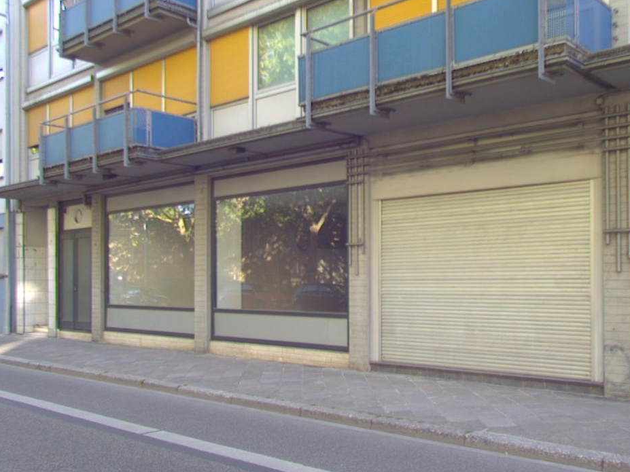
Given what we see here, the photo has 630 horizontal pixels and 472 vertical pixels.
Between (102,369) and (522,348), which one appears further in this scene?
(102,369)

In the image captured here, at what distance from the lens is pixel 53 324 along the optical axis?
17.4 metres

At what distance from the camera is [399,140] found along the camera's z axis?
397 inches

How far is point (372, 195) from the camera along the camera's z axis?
10.5 m

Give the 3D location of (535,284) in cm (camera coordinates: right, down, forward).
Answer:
(284, 61, 862)

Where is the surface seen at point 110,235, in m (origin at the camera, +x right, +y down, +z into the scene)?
(-4.80, 0.00, 16.13)

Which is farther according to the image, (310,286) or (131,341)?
(310,286)

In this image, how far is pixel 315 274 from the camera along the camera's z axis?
2114 cm

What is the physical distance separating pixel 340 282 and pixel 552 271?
13.7m

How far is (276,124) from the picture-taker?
12.1 m

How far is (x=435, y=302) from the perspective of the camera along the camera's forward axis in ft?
31.6

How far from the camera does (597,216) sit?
26.6 feet

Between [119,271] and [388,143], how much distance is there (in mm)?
8592

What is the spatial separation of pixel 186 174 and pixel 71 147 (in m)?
2.61

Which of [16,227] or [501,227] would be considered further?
[16,227]

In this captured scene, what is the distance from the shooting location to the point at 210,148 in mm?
11618

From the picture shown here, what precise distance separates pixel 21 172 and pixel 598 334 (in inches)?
634

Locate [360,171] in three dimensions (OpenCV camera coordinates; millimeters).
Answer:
(711, -965, 10525)

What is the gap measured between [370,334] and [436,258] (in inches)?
64.6

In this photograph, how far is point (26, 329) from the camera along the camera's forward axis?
61.3ft

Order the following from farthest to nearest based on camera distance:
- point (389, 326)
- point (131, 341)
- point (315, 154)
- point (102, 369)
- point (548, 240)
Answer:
point (131, 341) → point (102, 369) → point (315, 154) → point (389, 326) → point (548, 240)

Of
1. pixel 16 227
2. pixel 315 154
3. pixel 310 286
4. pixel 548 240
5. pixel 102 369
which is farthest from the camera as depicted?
pixel 310 286

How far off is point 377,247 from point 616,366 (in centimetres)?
391
